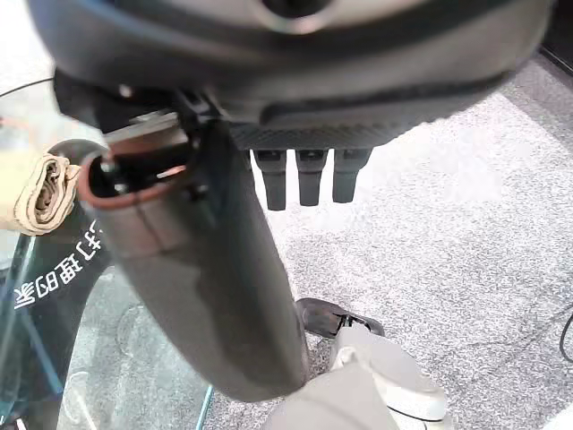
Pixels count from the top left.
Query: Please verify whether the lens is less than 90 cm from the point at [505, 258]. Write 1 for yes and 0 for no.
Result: 1
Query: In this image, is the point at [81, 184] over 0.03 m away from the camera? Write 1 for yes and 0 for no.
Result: 1
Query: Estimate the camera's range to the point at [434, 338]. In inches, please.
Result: approx. 21.2 in
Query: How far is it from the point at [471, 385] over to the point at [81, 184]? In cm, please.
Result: approx. 68.9 cm
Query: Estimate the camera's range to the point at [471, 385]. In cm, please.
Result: approx. 51.6 cm
